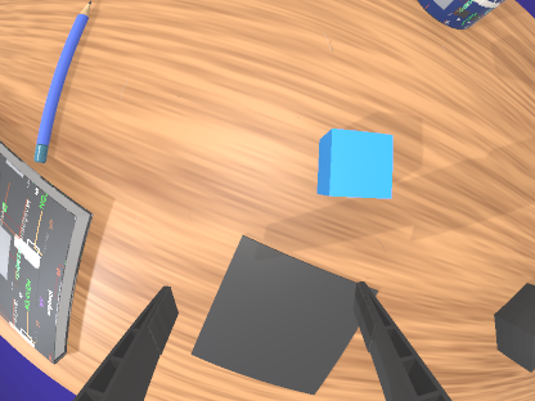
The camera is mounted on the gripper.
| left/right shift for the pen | Left by 15 centimetres |
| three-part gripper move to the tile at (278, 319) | Right by 1 centimetre / down by 4 centimetres / forward by 3 centimetres |
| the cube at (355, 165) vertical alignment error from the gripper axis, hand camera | Up by 5 centimetres |
